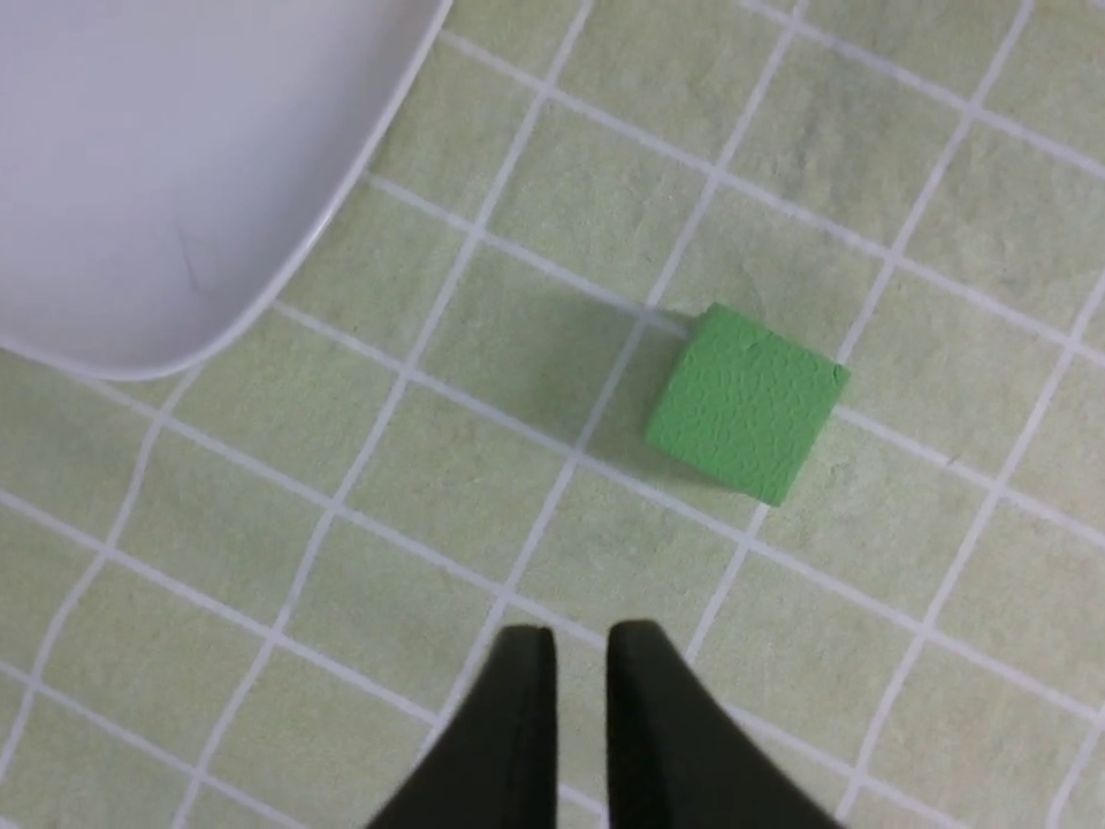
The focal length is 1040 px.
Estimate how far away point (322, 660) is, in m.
0.270
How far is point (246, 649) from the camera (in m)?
0.271
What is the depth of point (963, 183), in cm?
26.4
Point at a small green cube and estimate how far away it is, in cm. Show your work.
Location: (753, 389)
Edge pixels: (674, 370), (814, 441)
Size in pixels = sqrt((814 - 674)^2 + (441 - 370)^2) = 157 px
True size ≈ 3.4 cm
Distance from the camera = focal length * true size / size in pixels = 1040 * 3.4 / 157 = 22.5 cm
